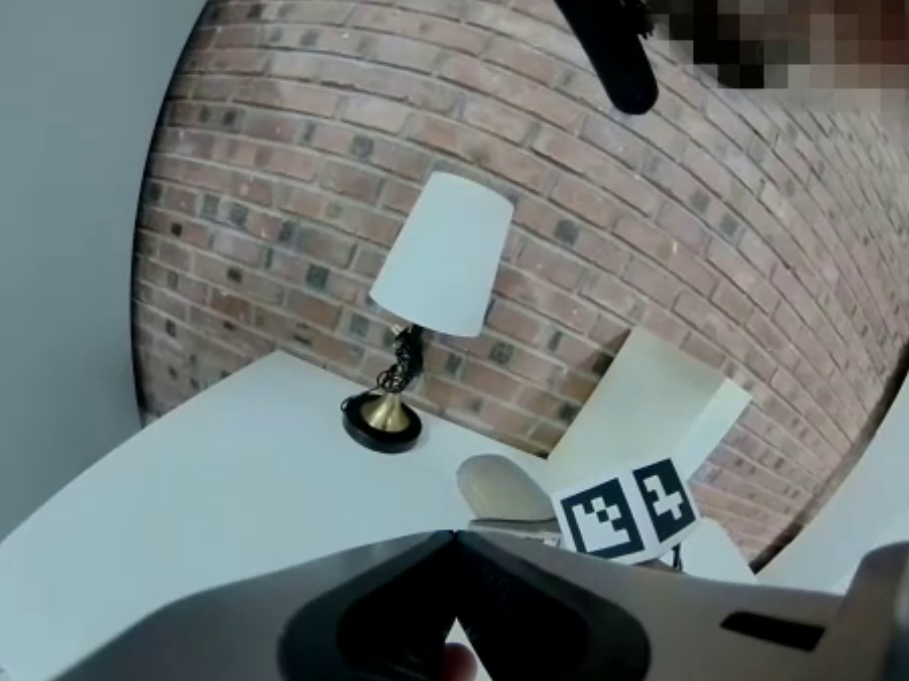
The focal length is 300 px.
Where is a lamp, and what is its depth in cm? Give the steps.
Pixel: (436, 279)
Edges: (371, 289), (463, 335)
Span in pixels = √((463 − 371)² + (335 − 289)²) = 103 px
Real span ≈ 12.7 cm
Depth = focal length × real span ÷ span in pixels = 300 × 12.7 ÷ 103 = 37.0 cm
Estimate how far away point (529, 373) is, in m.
0.567
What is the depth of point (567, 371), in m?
0.562
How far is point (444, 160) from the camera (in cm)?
42.2
